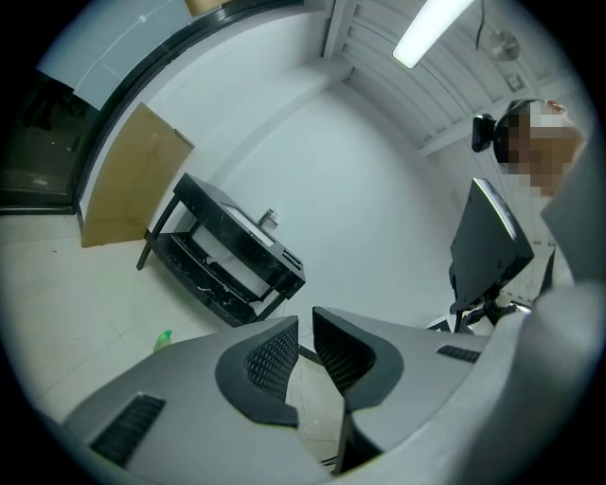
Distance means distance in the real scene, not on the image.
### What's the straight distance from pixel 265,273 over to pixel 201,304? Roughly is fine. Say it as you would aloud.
Eighty-three centimetres.

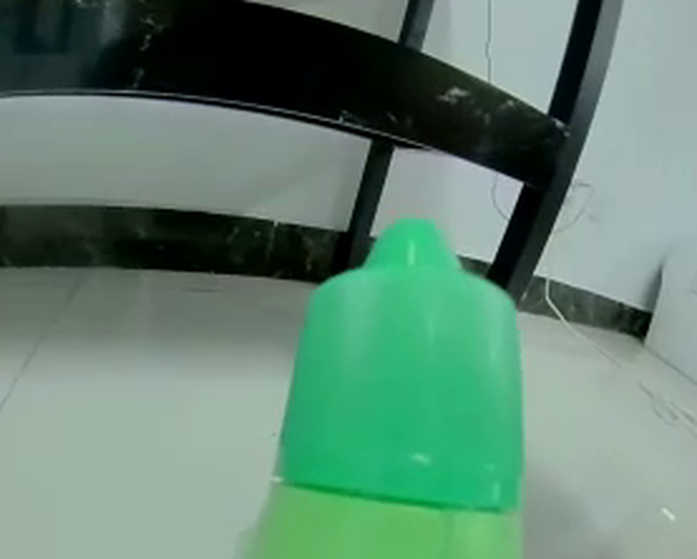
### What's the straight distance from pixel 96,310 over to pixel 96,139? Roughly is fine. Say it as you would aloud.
Thirty-five centimetres.

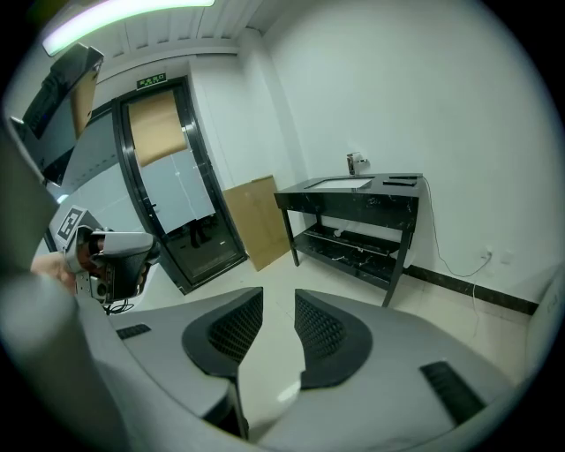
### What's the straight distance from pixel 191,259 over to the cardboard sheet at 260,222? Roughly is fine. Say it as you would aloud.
One hundred three centimetres.

